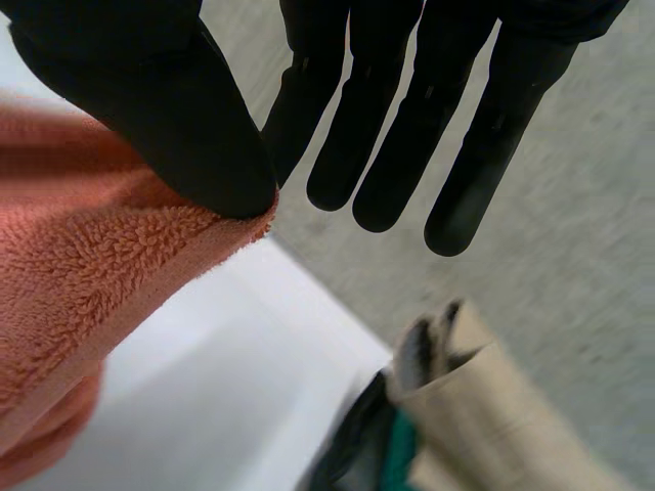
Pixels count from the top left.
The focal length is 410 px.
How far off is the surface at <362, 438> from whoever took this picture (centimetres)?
30.2 cm
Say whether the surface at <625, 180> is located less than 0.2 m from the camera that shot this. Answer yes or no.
No
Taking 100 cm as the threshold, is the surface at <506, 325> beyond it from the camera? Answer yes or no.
No
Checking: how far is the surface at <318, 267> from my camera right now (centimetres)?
67.4 cm
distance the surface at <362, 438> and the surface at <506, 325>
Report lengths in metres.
0.390 m
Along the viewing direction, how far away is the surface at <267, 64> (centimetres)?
63.9 cm
